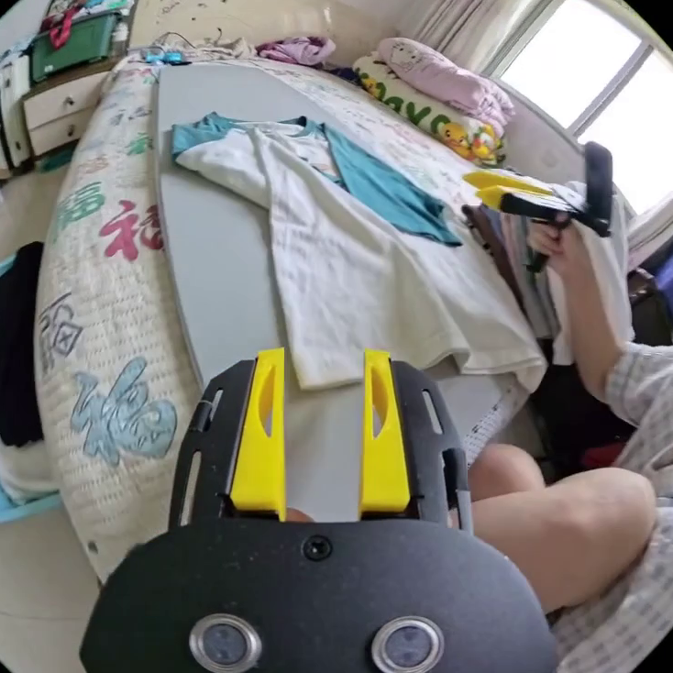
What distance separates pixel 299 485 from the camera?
0.156m

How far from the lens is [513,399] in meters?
0.293

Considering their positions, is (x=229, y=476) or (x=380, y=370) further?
(x=380, y=370)

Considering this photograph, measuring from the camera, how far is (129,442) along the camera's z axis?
0.425ft

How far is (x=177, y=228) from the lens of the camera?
211mm

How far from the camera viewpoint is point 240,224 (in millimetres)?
243

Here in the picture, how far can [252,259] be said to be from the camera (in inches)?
8.96

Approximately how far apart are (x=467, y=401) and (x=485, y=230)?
43.9cm

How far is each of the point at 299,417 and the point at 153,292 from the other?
0.163 metres

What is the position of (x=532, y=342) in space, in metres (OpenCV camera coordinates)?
(0.343, 0.008, 0.378)

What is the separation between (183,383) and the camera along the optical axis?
0.163m

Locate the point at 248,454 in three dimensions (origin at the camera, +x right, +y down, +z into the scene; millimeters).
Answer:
(-26, 35, 69)

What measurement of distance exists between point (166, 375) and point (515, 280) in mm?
603

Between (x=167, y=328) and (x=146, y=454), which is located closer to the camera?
(x=146, y=454)

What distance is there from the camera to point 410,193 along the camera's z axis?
16.47 inches

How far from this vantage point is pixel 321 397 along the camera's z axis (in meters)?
0.192

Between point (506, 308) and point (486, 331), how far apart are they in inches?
4.30

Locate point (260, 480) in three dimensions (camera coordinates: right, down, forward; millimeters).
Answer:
(-21, 40, 62)

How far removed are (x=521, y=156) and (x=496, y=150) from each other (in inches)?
9.59

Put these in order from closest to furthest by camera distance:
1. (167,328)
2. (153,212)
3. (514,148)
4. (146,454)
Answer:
(146,454)
(167,328)
(153,212)
(514,148)

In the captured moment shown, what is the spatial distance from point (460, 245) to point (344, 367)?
0.327 meters

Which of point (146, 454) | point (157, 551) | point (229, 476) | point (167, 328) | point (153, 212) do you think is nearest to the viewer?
point (157, 551)

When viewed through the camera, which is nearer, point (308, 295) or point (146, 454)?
point (146, 454)
